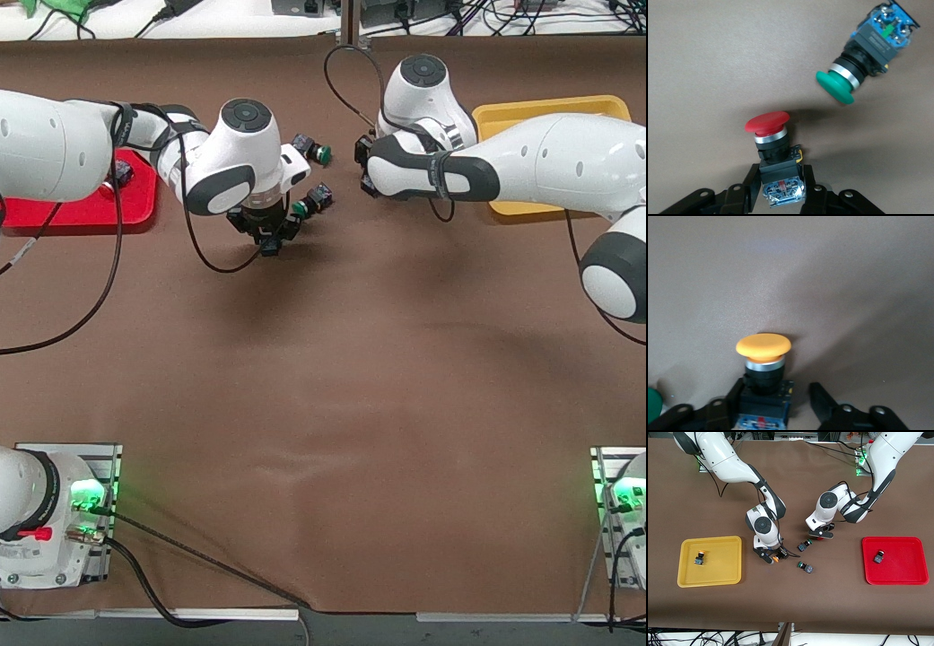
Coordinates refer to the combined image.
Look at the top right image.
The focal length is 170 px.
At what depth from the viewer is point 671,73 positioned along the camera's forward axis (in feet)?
0.514

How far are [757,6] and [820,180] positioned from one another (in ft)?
0.563

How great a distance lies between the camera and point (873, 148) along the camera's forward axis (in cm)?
16.6

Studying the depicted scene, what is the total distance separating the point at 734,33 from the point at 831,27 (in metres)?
0.084

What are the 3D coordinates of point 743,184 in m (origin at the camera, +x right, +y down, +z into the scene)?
(-0.036, 0.054, 0.124)

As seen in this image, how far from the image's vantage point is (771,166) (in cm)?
14.0

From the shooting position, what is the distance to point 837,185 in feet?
0.571

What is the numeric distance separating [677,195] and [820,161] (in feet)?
0.506

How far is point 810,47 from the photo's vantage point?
150mm

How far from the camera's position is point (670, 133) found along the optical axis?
0.551 ft

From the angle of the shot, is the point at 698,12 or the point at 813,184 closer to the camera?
the point at 813,184

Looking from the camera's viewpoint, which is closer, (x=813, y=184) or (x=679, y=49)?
(x=813, y=184)

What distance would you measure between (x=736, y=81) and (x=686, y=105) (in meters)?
0.054

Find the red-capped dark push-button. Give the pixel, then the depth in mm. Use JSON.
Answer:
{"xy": [775, 153], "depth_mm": 140}

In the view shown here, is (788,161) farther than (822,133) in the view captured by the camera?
No

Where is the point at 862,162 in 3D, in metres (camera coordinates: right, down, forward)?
(0.068, 0.052, 0.168)

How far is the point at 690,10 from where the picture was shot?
14.6cm

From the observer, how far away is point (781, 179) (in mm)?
142
